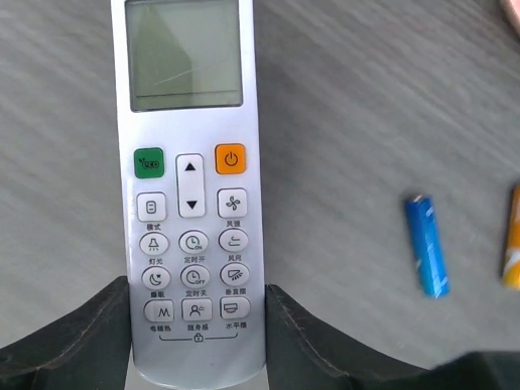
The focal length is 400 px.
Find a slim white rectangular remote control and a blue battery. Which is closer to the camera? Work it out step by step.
Slim white rectangular remote control: pixel (184, 52), depth ≈ 12.5 cm
Blue battery: pixel (419, 209), depth ≈ 15.8 cm
Compare the depths: 12.5 < 15.8
Answer: slim white rectangular remote control
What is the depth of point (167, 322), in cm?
13.2
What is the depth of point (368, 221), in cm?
16.8
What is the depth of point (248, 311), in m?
0.13
